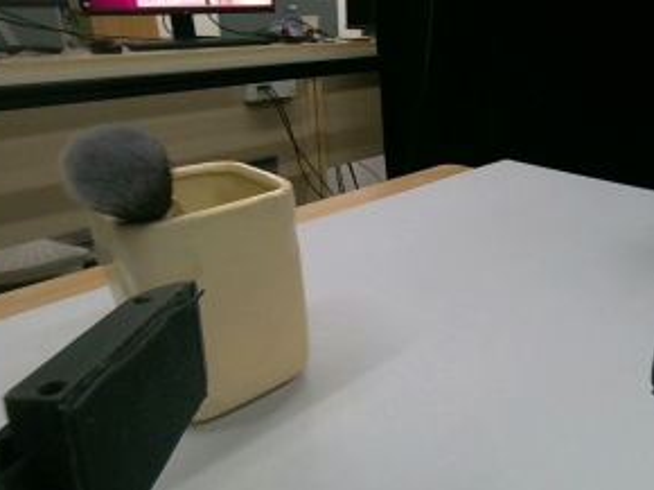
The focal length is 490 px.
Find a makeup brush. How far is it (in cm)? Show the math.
Position in the image: (116, 165)
Endpoints: (117, 125), (117, 217)
Span in the image = 217 - 125 = 92 px
True span ≈ 3.3 cm
Depth = focal length × true span / span in the image = 490 × 3.3 / 92 = 17.6 cm
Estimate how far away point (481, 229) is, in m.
0.465
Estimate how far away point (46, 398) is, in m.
0.057
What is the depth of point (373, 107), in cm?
183.5
